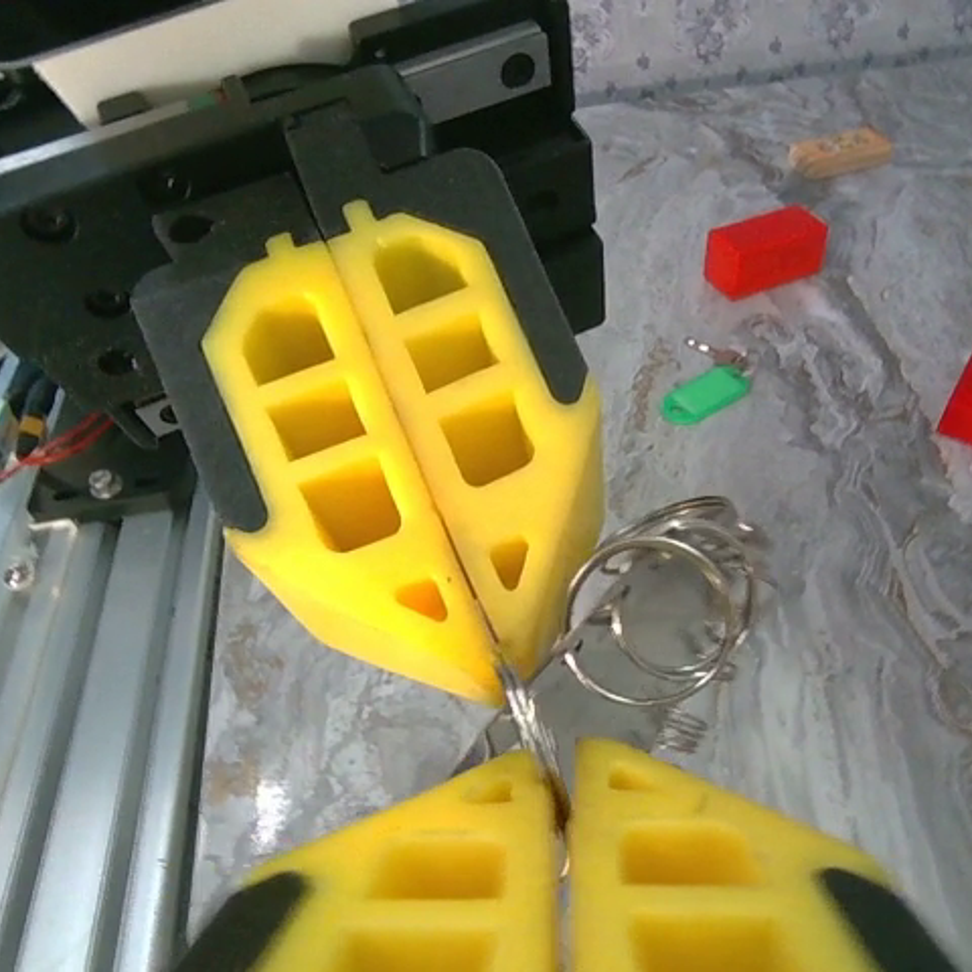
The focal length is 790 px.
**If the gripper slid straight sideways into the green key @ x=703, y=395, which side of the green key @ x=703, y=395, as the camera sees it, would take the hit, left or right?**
Left

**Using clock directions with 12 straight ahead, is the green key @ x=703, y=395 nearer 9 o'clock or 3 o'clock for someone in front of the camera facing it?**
9 o'clock

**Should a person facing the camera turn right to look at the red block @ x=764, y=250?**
No

